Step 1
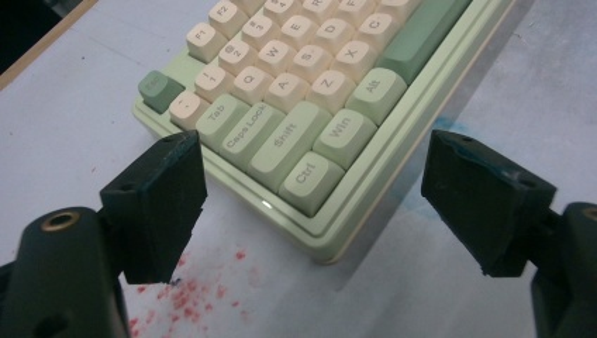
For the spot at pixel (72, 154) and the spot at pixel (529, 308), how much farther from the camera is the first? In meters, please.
0.119 m.

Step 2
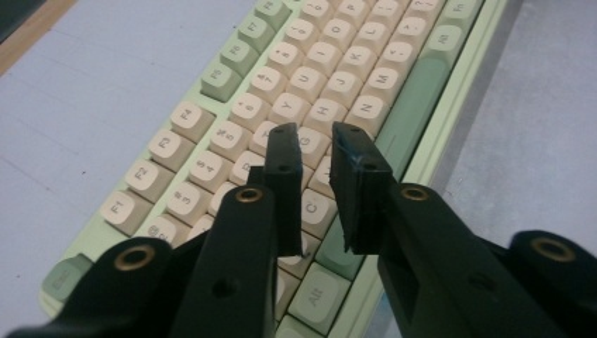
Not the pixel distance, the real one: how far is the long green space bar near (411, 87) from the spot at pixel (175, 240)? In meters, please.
0.134 m.

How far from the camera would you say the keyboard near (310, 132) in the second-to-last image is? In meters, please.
0.127 m.

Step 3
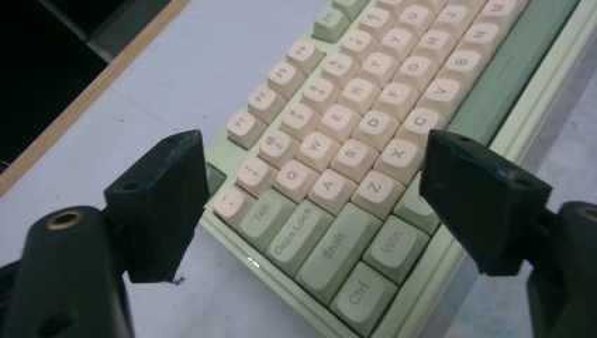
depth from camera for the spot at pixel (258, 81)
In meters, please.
0.245 m.

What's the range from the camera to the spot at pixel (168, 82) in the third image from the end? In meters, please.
0.159 m.

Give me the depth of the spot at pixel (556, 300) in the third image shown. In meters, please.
0.062 m.

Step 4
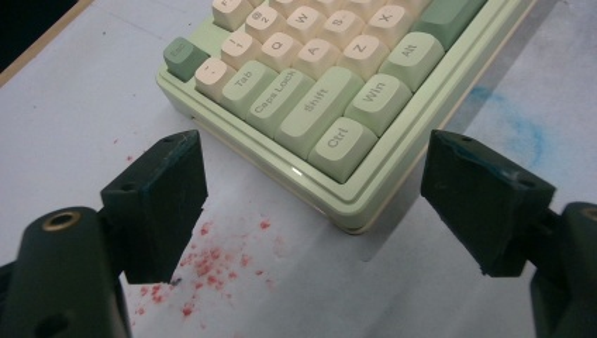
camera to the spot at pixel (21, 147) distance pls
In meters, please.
0.240 m.

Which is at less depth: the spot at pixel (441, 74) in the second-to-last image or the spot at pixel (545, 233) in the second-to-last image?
The spot at pixel (545, 233) in the second-to-last image.

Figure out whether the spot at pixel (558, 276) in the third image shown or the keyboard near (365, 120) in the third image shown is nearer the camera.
The spot at pixel (558, 276) in the third image shown.

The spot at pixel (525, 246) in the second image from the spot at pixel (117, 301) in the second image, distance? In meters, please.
0.078 m.

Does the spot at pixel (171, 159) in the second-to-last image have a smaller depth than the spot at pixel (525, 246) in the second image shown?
Nope.

